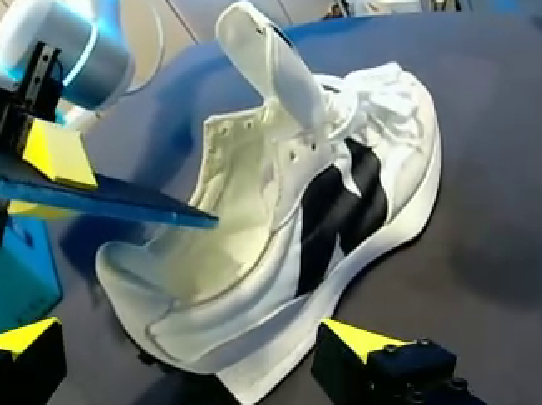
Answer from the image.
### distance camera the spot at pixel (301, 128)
Around 178 mm.

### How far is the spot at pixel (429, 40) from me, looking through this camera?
Around 395 mm.

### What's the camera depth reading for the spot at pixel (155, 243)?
Around 195 mm.

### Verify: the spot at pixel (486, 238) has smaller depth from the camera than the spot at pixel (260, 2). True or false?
True.

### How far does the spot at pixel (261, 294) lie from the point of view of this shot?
Around 169 mm.

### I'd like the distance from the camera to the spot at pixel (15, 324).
Around 329 mm.

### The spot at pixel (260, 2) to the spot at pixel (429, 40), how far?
Around 2313 mm.

